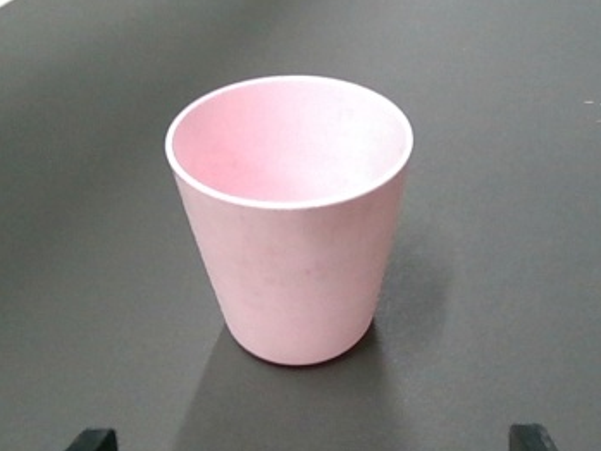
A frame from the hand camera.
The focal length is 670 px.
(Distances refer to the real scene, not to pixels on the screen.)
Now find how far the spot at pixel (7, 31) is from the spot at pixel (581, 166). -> Roughly 0.392 m in a straight line.
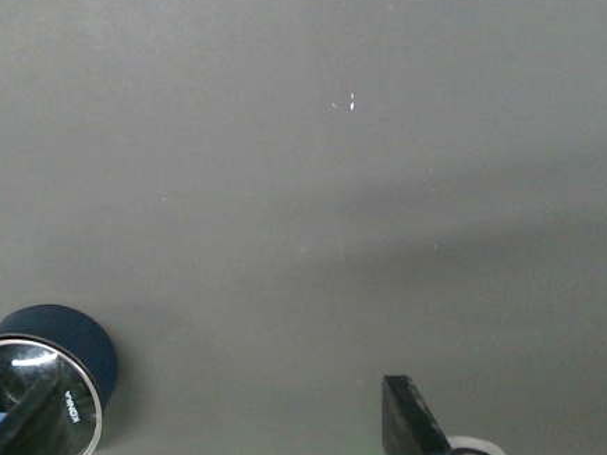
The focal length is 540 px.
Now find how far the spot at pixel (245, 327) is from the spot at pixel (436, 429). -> Roughly 0.526 m in a straight line.
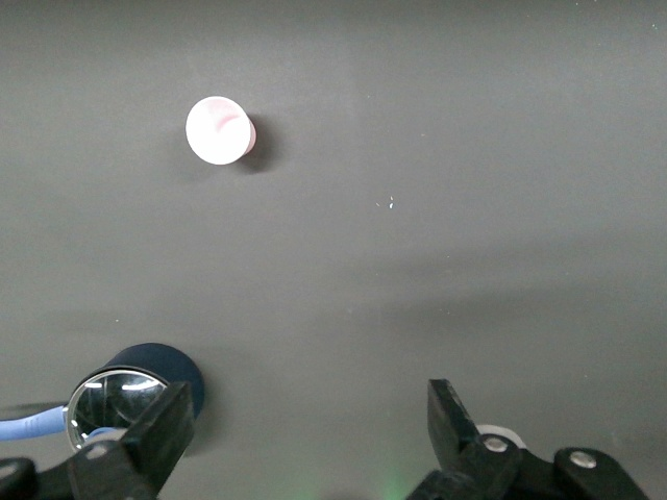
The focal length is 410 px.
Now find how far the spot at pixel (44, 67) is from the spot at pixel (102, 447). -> Roughly 0.616 m in a straight line.
